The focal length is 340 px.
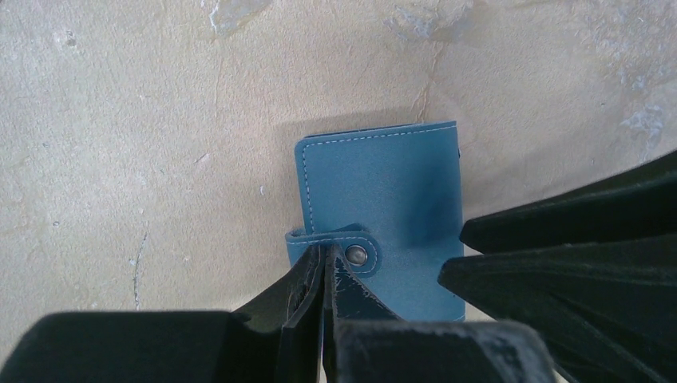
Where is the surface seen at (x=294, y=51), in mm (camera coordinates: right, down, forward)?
(-21, -62, 148)

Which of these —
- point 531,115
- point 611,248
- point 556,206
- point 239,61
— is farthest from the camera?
point 531,115

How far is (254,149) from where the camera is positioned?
152mm

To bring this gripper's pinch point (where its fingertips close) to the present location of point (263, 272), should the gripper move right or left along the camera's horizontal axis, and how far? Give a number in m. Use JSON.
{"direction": "left", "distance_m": 0.031}

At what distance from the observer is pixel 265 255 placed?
162mm

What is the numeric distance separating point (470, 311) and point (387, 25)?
0.158 m

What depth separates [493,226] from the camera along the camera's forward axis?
14.2cm

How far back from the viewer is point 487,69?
171mm

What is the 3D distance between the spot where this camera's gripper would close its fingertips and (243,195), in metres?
0.045

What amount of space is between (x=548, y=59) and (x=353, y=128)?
11.2 centimetres

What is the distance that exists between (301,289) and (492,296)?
73 millimetres

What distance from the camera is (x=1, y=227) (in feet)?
0.440

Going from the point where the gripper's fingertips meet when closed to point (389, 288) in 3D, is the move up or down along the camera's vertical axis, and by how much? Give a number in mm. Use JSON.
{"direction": "down", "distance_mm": 20}

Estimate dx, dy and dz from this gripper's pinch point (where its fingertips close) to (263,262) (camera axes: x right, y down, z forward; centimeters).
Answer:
(-3.0, 0.7, 1.4)

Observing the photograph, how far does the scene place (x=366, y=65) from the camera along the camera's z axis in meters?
0.157

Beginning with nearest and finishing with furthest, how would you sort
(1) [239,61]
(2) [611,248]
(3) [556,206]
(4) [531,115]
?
1. (2) [611,248]
2. (3) [556,206]
3. (1) [239,61]
4. (4) [531,115]

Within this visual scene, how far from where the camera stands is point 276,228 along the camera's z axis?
16.1 centimetres

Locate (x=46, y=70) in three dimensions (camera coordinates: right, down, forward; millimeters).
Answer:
(-112, -47, 128)

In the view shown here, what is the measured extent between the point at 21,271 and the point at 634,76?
31.8cm

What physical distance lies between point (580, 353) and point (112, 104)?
0.634 ft

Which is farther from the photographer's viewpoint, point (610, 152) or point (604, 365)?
point (610, 152)

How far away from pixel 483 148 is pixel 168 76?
0.152 metres

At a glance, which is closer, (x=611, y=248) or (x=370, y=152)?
(x=611, y=248)

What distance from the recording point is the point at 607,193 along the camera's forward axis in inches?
4.41

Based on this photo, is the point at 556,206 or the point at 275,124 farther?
the point at 275,124

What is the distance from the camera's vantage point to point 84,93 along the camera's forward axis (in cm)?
13.2

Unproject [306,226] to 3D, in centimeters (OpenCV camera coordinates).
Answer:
(-1.6, 1.3, 14.8)
